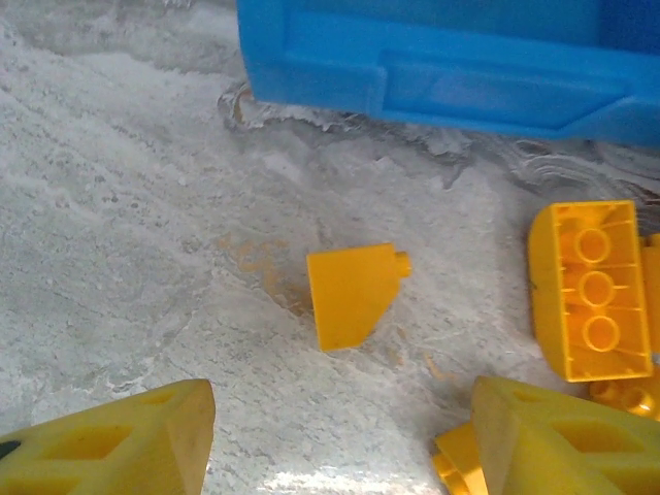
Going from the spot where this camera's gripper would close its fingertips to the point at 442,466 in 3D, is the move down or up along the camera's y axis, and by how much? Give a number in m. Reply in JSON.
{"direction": "down", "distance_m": 0.044}

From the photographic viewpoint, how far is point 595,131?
5.53 inches

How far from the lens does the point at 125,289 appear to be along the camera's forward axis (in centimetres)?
15.7

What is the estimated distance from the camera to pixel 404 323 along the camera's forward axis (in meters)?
0.162

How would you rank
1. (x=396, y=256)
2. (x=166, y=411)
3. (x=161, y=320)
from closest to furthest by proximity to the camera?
(x=166, y=411), (x=396, y=256), (x=161, y=320)

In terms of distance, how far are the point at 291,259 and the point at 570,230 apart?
106mm

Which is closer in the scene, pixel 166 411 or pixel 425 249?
pixel 166 411

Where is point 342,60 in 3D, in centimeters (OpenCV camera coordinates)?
(0.2, -5.2, 11.2)

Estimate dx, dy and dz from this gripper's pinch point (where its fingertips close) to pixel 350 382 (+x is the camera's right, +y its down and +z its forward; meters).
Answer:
(0.005, 0.018, 0.066)

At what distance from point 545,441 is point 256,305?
0.382 feet

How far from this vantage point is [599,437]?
69 mm

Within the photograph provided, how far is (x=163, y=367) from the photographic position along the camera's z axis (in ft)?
0.509

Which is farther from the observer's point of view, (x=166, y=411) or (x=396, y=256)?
(x=396, y=256)

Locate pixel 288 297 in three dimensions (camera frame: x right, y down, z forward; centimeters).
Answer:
(-1.8, 1.9, 16.0)

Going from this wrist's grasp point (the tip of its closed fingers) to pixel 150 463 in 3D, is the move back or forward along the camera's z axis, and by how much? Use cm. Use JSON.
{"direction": "back", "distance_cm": 2.8}

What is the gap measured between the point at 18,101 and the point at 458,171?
0.593 ft

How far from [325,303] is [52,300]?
10.9cm

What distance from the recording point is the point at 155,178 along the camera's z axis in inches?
6.35

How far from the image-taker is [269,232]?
0.162 metres

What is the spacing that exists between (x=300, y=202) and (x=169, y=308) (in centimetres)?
6.6

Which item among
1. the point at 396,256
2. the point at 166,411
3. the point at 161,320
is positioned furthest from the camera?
the point at 161,320

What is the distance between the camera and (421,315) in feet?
0.534

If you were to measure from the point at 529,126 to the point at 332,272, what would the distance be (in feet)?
0.285

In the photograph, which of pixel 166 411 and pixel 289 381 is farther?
pixel 289 381

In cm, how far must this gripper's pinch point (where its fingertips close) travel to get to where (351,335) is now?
3.8

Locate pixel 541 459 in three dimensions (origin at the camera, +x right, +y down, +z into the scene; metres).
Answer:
(0.032, 0.033, 0.062)

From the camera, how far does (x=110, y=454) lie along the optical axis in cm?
6.0
